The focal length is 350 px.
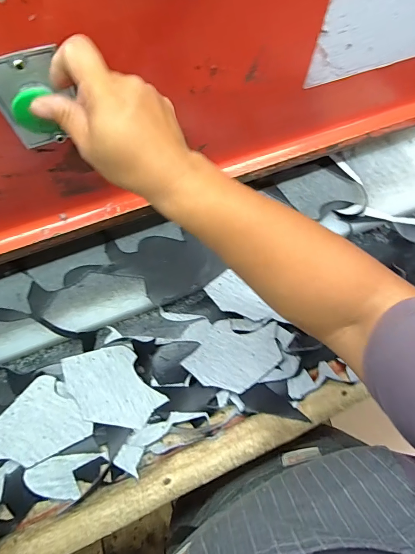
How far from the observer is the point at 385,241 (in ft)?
1.83

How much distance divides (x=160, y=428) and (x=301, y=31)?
46.3 centimetres

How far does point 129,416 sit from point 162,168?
1.065 feet

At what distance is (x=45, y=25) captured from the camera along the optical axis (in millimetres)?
246

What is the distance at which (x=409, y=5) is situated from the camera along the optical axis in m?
0.34

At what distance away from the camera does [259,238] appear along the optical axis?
0.27m

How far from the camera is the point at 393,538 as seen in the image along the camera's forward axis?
0.623ft

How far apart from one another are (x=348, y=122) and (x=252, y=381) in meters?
0.39

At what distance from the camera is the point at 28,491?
423mm

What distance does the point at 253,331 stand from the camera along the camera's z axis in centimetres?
48.3

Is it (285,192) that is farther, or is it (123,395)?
(285,192)

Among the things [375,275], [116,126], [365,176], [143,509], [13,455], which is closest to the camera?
[116,126]

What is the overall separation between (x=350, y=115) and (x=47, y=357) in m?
0.55

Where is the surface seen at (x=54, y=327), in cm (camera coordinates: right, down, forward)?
(-20.0, 6.5, 47.5)

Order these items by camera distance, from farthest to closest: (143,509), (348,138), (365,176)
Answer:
(365,176)
(348,138)
(143,509)

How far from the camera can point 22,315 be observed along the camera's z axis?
0.48m

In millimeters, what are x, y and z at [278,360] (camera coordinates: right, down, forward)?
(94, 108, 453)

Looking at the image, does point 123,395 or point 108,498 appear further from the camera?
point 123,395

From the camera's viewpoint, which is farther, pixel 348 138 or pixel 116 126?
pixel 348 138

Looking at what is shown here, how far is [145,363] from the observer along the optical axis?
49.0 centimetres

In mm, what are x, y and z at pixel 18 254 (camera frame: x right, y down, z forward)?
(-238, -30, 454)

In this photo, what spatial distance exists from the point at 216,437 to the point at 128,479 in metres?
0.11

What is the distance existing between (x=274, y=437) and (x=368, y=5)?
473mm
